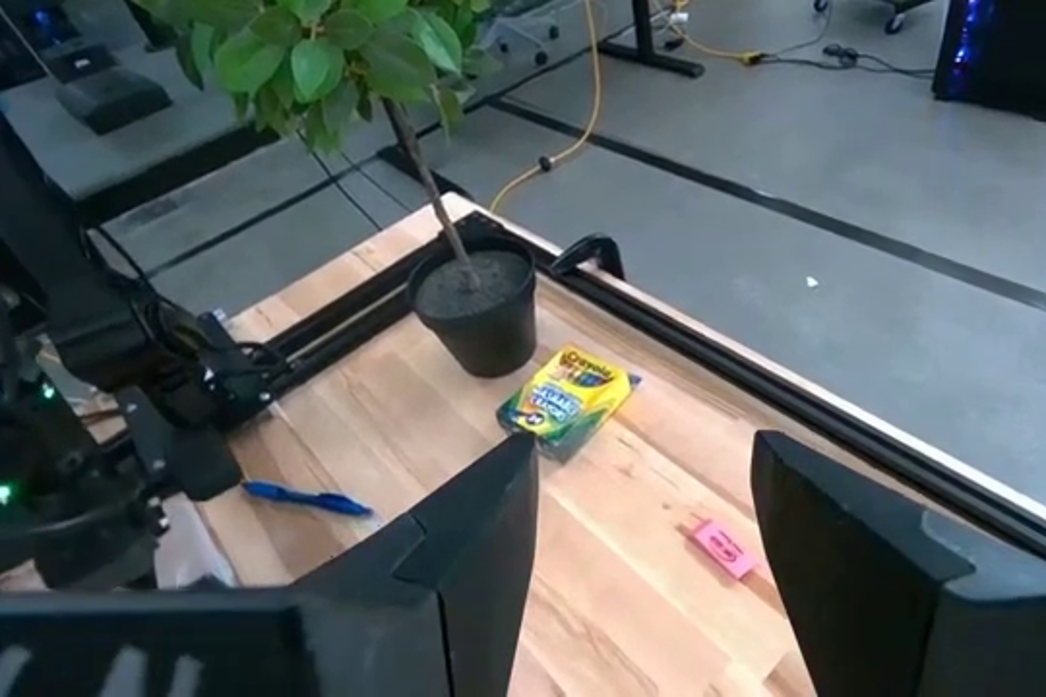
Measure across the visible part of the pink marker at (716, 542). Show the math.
True size ~ 4.8 cm
Edge pixels: (699, 526), (748, 572)
Size in pixels = sqrt((748 - 699)**2 + (572 - 526)**2) = 67 px
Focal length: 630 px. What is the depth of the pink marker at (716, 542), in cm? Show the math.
Distance from the camera = focal length * true size / size in pixels = 630 * 4.8 / 67 = 45.1 cm
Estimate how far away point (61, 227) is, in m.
0.486
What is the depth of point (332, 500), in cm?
54.3
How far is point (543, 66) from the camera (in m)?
3.577
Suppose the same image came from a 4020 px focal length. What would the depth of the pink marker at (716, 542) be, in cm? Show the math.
Distance from the camera = focal length * true size / size in pixels = 4020 * 4.8 / 67 = 288.0 cm
